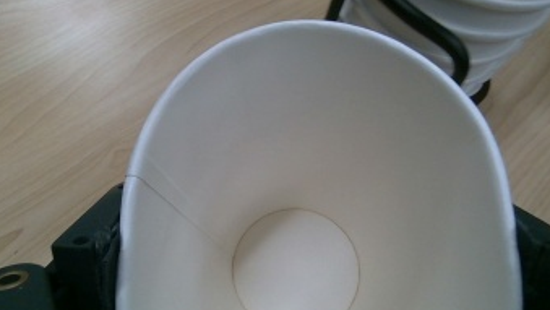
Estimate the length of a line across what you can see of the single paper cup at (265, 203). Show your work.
True span: about 8.0 cm
Endpoints: (124, 203), (510, 203)
Span in pixels = 510 - 124 = 386 px
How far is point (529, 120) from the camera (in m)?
0.304
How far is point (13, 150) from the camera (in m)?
0.230
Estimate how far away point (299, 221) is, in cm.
15.2
